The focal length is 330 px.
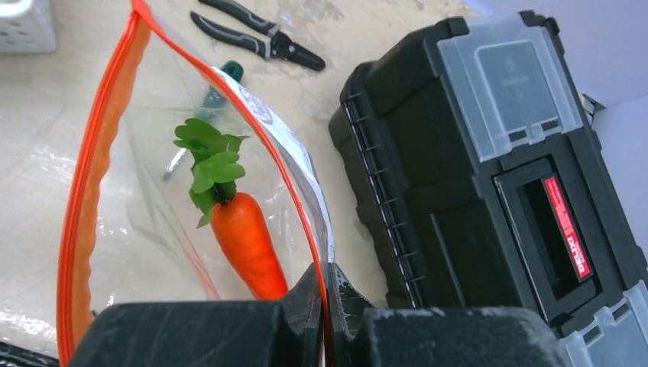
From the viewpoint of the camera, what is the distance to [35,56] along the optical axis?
0.341m

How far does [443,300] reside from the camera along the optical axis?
0.309 meters

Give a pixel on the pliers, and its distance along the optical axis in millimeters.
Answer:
(282,47), 434 millimeters

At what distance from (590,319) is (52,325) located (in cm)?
47.7

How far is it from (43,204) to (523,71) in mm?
470

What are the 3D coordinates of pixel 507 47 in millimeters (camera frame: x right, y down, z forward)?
(156, -123, 289)

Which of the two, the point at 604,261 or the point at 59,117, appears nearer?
the point at 604,261

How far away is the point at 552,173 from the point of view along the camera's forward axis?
0.936ft

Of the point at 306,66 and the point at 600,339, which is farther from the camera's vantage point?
the point at 306,66

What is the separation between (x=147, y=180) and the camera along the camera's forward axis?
357 millimetres

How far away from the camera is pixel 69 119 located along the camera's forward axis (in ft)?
1.120

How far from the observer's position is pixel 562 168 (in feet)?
0.951

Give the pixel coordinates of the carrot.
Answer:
(243, 243)

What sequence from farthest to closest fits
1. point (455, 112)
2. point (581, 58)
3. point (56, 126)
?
point (581, 58) > point (56, 126) > point (455, 112)

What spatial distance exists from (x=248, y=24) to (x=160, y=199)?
9.68 inches

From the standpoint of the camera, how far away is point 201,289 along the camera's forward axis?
358 millimetres

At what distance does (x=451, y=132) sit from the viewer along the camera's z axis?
261 mm

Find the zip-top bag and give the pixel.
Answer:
(145, 191)

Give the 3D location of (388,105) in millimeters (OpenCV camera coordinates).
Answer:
(54, -76, 307)

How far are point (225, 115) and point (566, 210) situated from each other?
1.154 feet
